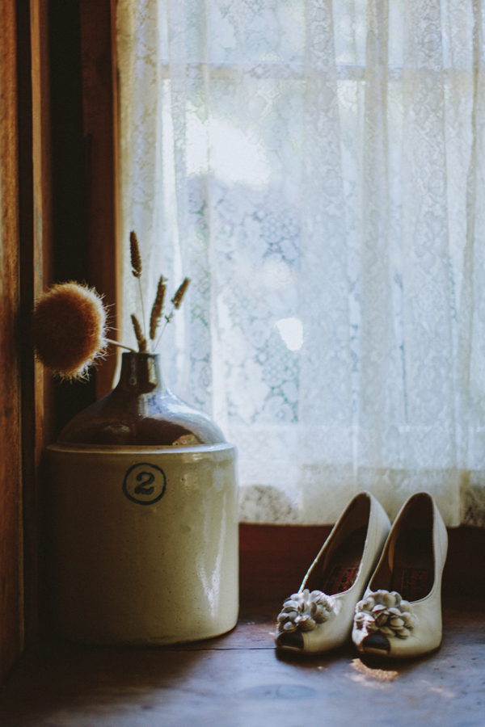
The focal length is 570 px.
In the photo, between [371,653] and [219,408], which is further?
[219,408]

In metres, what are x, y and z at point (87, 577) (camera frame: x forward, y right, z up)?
(0.73, -0.20, -0.27)

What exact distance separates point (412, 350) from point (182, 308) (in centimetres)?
39

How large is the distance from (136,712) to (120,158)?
831mm

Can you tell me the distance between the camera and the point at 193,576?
2.41ft

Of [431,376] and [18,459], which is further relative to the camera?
[431,376]

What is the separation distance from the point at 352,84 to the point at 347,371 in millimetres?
492

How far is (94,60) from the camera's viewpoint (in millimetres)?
962

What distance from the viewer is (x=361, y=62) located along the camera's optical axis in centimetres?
97

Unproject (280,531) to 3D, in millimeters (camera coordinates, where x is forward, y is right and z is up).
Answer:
(991, 66, -294)

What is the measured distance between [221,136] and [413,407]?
0.56m

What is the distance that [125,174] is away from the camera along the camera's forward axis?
98cm

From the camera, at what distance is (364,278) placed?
945 millimetres

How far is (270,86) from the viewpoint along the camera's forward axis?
96 cm

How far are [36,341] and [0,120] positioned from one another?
271 mm

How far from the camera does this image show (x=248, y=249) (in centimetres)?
98

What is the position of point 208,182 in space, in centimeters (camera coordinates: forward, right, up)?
(96, -6, 30)

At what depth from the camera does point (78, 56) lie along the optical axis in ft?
3.11

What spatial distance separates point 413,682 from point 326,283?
579 millimetres

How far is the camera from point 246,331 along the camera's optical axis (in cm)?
97

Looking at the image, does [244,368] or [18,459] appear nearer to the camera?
[18,459]
